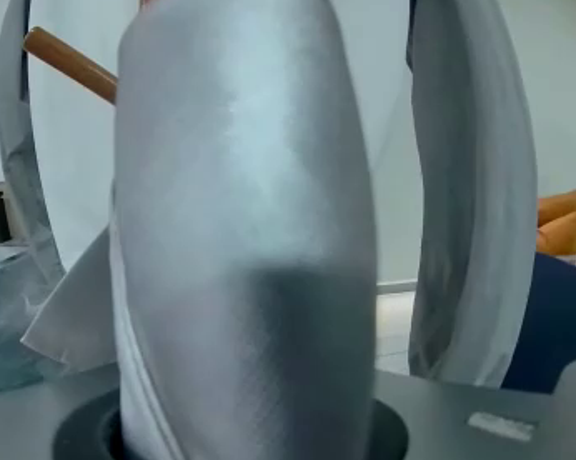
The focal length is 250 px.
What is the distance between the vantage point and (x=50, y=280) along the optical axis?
25.4 cm

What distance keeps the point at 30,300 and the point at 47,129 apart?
0.55 meters

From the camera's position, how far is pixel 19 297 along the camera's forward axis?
38.1cm

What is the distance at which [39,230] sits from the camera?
0.750 feet

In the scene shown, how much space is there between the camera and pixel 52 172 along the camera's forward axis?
17.1 cm

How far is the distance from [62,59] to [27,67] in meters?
0.16

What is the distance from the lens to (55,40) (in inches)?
3.44

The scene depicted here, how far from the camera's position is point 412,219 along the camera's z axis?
1.04 m

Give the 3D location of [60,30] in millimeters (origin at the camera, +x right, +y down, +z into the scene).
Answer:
(-222, -212, 148)

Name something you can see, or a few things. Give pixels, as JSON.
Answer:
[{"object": "folded pale grey fabric umbrella", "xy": [245, 265]}]

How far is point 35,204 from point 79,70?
0.739 feet

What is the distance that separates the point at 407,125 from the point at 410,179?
208mm

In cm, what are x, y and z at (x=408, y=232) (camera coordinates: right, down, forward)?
(50.9, 1.2, 105.0)

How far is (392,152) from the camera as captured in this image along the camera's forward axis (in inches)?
37.72

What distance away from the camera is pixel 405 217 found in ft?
3.39
